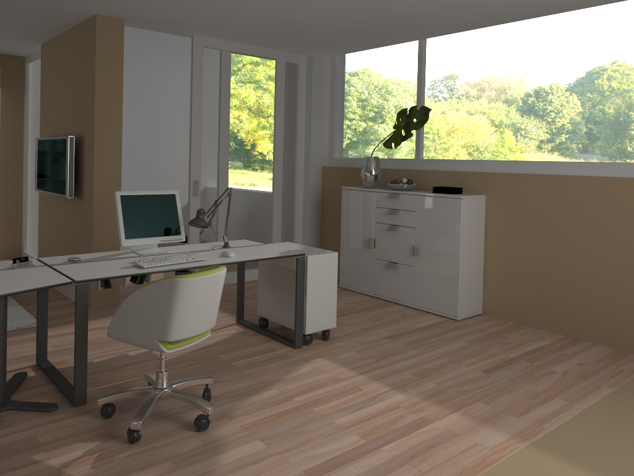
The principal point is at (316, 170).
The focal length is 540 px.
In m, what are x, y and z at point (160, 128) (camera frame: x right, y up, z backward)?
(-2.40, 0.64, -8.33)

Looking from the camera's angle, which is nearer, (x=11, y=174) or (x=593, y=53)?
(x=593, y=53)

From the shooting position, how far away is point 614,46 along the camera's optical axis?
425 centimetres

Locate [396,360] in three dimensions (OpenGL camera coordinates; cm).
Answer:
(55, -132, -378)

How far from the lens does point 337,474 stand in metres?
2.39

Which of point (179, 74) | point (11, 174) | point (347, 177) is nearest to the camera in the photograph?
point (347, 177)

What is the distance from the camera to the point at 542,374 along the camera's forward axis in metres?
3.59

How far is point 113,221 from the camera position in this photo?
16.4ft

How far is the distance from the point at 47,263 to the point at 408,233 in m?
3.11

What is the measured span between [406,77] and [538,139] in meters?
1.65

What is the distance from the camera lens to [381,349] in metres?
4.00

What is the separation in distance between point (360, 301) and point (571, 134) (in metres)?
2.46

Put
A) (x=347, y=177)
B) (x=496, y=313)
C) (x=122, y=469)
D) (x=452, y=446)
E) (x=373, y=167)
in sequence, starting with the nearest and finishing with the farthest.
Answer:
1. (x=122, y=469)
2. (x=452, y=446)
3. (x=496, y=313)
4. (x=373, y=167)
5. (x=347, y=177)

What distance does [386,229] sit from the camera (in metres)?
5.39

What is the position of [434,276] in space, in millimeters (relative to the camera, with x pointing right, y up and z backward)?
(1070, -962, -4943)

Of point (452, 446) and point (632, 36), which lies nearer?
point (452, 446)

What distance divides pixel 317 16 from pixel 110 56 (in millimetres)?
1915

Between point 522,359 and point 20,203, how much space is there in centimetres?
630

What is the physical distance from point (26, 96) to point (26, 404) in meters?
5.15

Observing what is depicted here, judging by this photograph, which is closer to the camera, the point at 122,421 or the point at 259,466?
the point at 259,466

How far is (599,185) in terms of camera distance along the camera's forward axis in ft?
13.9

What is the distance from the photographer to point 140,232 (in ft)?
12.3

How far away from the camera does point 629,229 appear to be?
406cm
